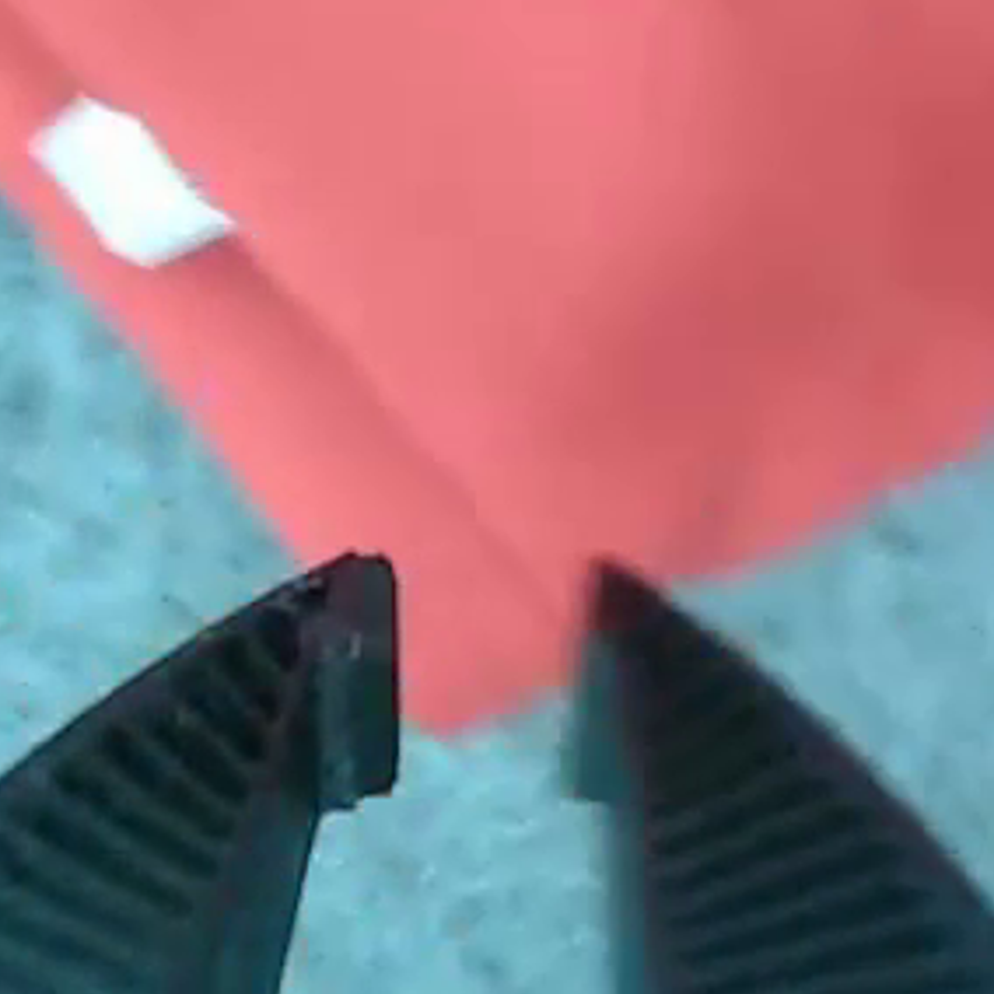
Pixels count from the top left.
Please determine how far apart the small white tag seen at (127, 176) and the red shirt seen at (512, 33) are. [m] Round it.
0.05
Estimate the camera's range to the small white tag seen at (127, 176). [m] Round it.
0.18
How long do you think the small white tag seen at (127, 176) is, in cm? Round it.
2
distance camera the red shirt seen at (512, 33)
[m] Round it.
0.17
